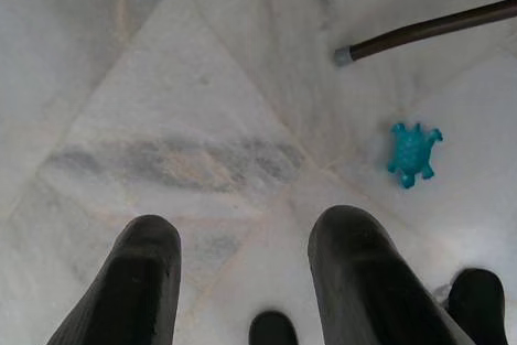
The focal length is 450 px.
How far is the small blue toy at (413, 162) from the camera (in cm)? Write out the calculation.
Physical size ≈ 8.9 cm
Endpoints: (411, 186), (418, 122)
Size in pixels = √((418 − 411)² + (186 − 122)²) = 64 px
Distance from the camera = focal length × physical size / size in pixels = 450 × 8.9 / 64 = 62.6 cm
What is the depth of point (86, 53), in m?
0.681
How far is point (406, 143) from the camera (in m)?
0.619
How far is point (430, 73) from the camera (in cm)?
63.7
